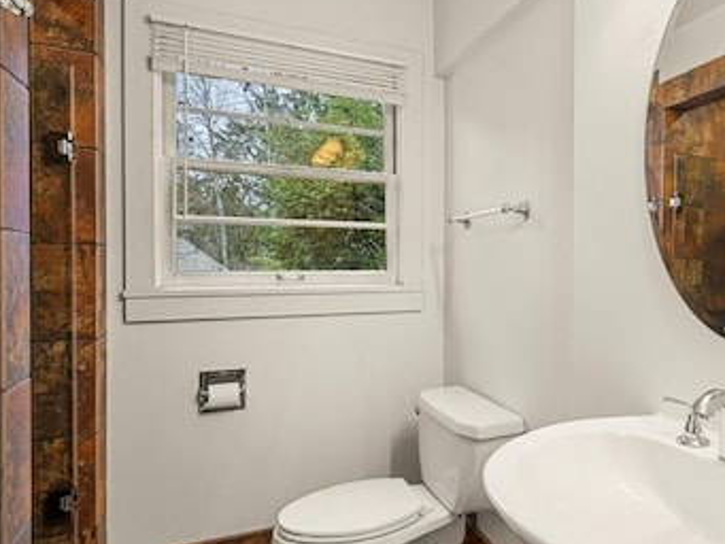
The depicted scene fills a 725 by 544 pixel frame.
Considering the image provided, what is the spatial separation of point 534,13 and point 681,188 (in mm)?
904

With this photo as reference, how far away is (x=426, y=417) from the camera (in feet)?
6.49

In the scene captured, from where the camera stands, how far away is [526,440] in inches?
39.8

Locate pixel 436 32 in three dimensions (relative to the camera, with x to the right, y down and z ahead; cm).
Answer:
(34, -103, 234)

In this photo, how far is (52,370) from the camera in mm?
1951

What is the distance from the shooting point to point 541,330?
1.63 m

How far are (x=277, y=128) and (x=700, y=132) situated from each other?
1670mm

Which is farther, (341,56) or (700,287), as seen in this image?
(341,56)

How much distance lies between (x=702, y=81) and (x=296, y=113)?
1651mm

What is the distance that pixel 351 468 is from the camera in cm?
230

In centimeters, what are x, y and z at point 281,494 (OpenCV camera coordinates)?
(-28, 86, 224)

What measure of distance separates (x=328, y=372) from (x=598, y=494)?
1.42 m

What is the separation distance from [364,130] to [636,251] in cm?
148

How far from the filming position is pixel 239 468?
2212 mm

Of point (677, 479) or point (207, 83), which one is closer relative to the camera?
point (677, 479)

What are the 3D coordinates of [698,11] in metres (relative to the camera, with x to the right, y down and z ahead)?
(0.67, -0.52, 0.96)

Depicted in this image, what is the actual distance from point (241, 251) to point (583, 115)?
4.73 ft

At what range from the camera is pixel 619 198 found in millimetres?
1205

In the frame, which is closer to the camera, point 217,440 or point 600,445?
point 600,445

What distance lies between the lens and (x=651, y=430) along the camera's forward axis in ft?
3.27

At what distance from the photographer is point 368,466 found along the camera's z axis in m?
2.31
